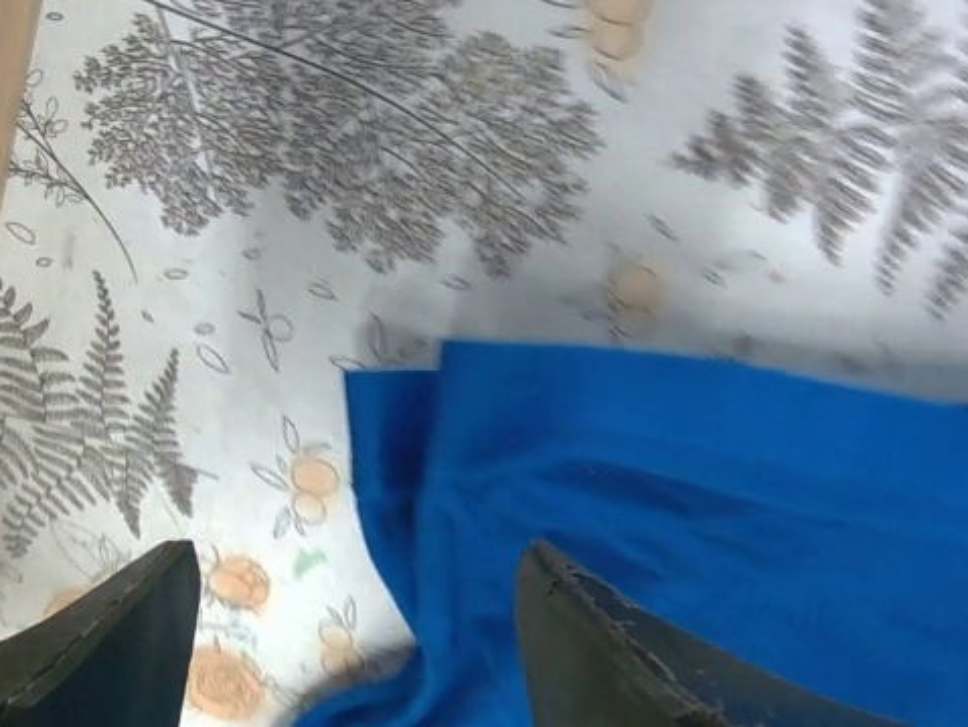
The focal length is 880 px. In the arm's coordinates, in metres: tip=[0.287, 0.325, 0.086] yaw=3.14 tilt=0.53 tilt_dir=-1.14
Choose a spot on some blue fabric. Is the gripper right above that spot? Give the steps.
Blue fabric: pixel (875, 537)
Going straight down, the gripper lands at: (414, 431)
Offset right in the picture: about 0.102 m
Offset up in the picture: about -0.020 m
Picture right, in the arm's axes = (cos(yaw), sin(yaw)) = (cos(3.14), sin(3.14)) = (-1.000, 0.002)
Picture up, in the arm's axes = (-sin(yaw), cos(yaw)) = (-0.002, -1.000)
Move = offset right * picture right + offset up * picture up = 0.102 * (-1.000, 0.002) + (-0.020) * (-0.002, -1.000) = (-0.102, 0.020) m
Target = tip + move = (0.287, 0.325) + (-0.102, 0.020) = (0.185, 0.345) m
Distance to move = sqrt((-0.102)^2 + 0.020^2) = 0.104 m
Lined up (within 0.02 m)? 0.104 >= 0.02, so no
